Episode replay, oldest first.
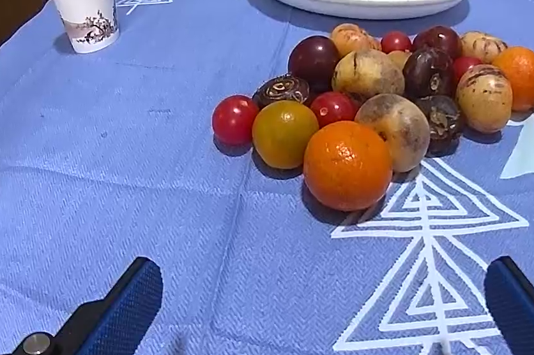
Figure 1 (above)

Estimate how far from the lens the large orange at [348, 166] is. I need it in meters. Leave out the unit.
0.182
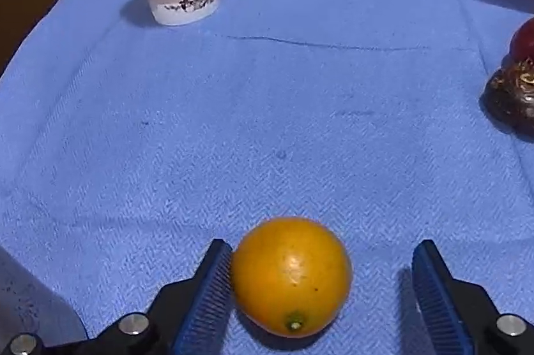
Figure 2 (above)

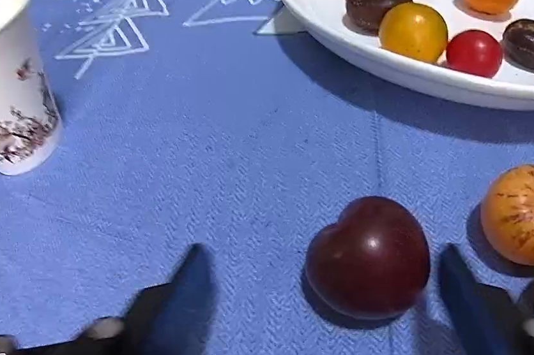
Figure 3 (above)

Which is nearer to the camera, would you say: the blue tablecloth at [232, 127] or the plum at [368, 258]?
plum
